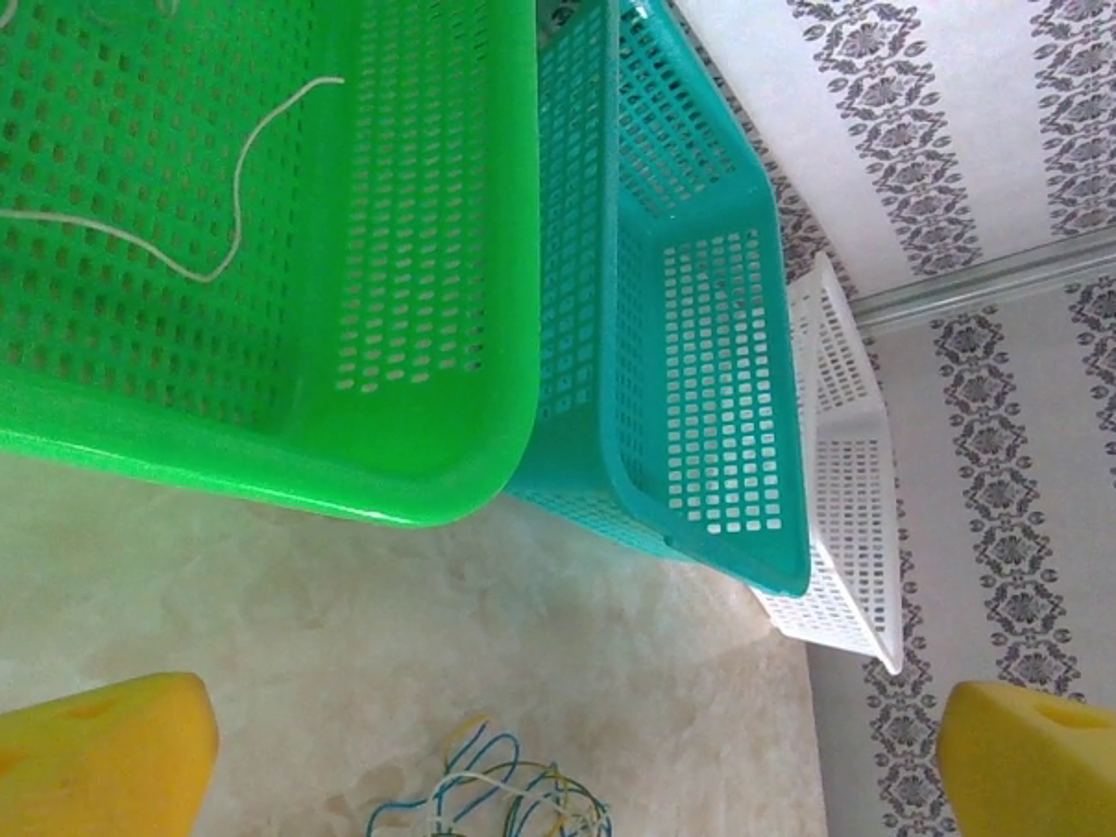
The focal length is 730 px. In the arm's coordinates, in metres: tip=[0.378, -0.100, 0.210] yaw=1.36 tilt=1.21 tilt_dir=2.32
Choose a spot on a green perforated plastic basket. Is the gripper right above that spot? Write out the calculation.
Green perforated plastic basket: pixel (350, 374)
Spot straight below the gripper: left of the image
Gap right in the image ≈ 0.079 m
Gap up in the image ≈ 0.141 m
Image right, in the arm's axes = (cos(yaw), sin(yaw)) = (cos(1.36), sin(1.36)) = (0.209, 0.978)
Image up, in the arm's axes = (-sin(yaw), cos(yaw)) = (-0.978, 0.209)
Move = gap right · image right + gap up · image up = 0.079 · (0.209, 0.978) + 0.141 · (-0.978, 0.209) = (-0.121, 0.107) m
Goal = tip + move = (0.378, -0.100) + (-0.121, 0.107) = (0.257, 0.007) m
Length of the move = √((-0.121)² + 0.107²) = 0.162 m
Lined up (within 0.02 m)? 0.162 ≥ 0.02, so no
